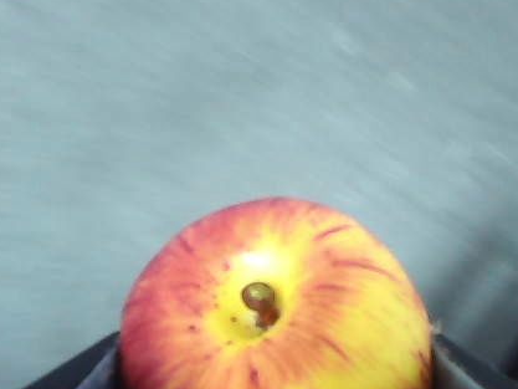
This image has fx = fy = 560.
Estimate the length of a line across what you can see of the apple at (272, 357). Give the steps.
Actual span ≈ 6.4 cm
Edge pixels: (119, 351), (430, 365)
Apparent span = √((430 - 119)² + (365 - 351)²) = 311 px
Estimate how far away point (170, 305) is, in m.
0.115
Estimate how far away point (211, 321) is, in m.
0.110
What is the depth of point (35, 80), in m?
0.473
